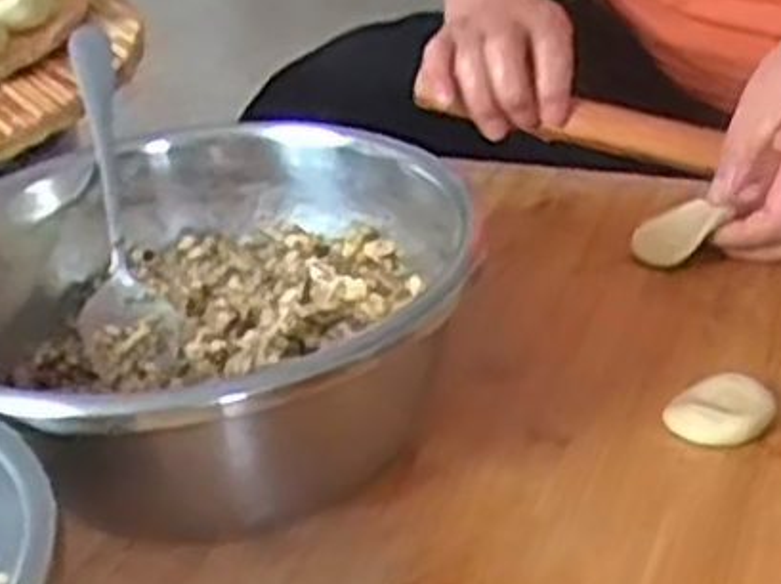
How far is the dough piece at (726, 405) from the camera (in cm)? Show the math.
Edges: (662, 410), (777, 410)
Physical span across the line of sight ≈ 5.3 cm
Apparent span = 777 - 662 = 115 px
Focal length ≈ 1250 px
Depth = focal length · physical span / apparent span = 1250 · 5.3 / 115 = 57.6 cm
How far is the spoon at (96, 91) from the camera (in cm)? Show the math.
Edges: (98, 25), (109, 356)
Physical span across the line of sight ≈ 16.1 cm
Apparent span = √((109 - 98)² + (356 - 25)²) = 331 px
Depth = focal length · physical span / apparent span = 1250 · 16.1 / 331 = 60.8 cm
